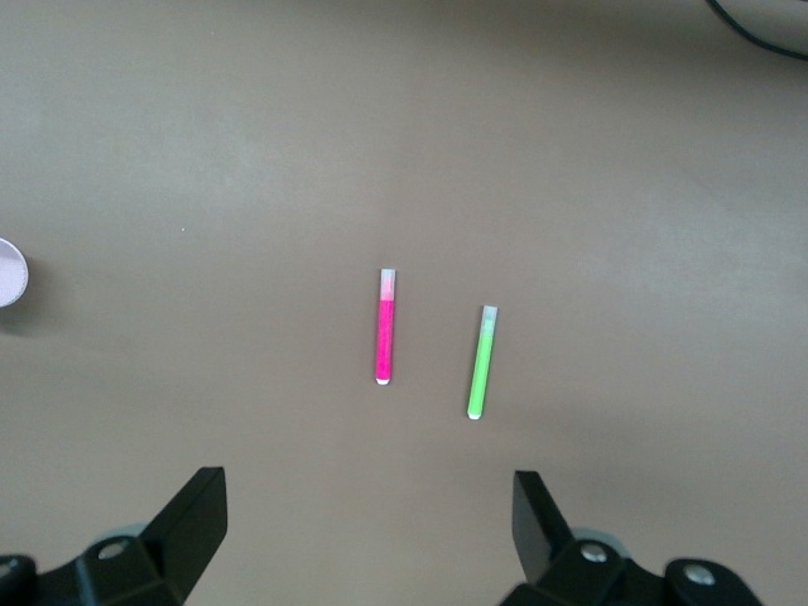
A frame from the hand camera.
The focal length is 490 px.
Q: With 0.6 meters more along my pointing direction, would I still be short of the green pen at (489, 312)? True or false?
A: false
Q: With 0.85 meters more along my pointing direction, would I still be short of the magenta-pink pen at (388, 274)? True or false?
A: false
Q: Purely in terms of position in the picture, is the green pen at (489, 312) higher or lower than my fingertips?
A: higher
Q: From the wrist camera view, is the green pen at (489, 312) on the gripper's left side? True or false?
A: false
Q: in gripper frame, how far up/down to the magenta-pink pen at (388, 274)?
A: up by 0.048 meters
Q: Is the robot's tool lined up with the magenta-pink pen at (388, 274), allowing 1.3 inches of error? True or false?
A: false
